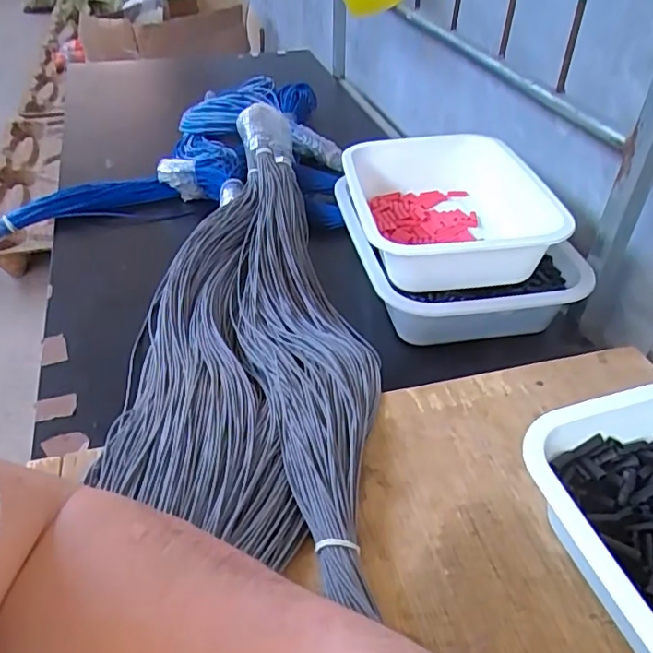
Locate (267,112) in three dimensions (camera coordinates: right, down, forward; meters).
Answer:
(-0.087, -0.317, 0.844)

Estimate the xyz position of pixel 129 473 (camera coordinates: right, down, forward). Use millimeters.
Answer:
(-146, 109, 423)

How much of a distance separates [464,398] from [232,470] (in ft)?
0.72

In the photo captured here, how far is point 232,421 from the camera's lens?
46.4 cm

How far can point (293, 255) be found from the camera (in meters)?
0.69

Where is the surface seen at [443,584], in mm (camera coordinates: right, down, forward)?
(80, 177, 390)

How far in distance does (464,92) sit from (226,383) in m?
0.76

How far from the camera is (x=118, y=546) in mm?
294

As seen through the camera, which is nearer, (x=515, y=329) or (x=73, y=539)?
(x=73, y=539)

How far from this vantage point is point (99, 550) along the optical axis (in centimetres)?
29.0

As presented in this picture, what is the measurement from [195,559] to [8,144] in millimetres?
2138

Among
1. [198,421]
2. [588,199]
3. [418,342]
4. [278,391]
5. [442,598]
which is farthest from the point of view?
[588,199]

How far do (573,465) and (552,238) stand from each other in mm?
245

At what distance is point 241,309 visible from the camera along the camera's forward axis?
633 mm

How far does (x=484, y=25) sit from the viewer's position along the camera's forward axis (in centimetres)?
95.7

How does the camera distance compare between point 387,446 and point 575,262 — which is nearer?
point 387,446

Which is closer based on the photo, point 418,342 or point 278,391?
point 278,391

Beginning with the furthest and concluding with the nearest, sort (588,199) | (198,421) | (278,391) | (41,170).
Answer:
(41,170) → (588,199) → (278,391) → (198,421)

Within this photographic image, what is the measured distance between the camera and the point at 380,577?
1.285 feet

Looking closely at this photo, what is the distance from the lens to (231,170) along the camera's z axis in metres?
0.84

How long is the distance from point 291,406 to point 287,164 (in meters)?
0.45

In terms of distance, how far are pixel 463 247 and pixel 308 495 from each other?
0.924 ft

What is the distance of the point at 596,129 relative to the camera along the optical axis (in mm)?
605
